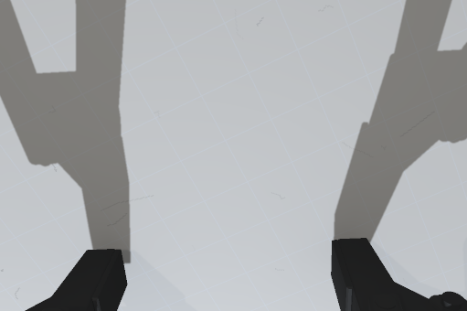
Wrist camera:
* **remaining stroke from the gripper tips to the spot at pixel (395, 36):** 0.5 cm.
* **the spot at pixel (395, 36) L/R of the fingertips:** Right.
